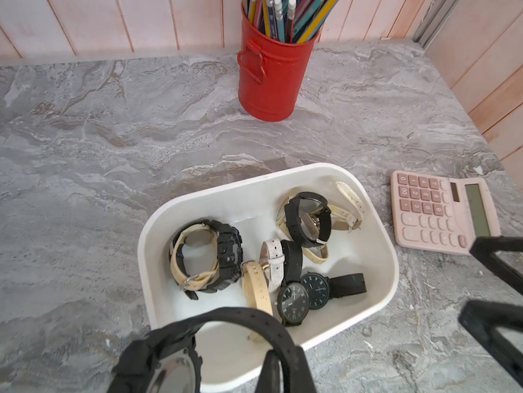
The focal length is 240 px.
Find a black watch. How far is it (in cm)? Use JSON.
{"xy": [324, 288], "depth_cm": 28.3}
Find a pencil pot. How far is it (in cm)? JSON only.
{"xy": [271, 62], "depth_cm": 27.9}
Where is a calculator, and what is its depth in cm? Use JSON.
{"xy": [444, 211], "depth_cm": 35.9}
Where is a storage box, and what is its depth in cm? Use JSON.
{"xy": [242, 204], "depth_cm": 27.7}
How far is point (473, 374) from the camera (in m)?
0.304
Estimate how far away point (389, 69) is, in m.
0.485
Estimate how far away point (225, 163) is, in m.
0.326
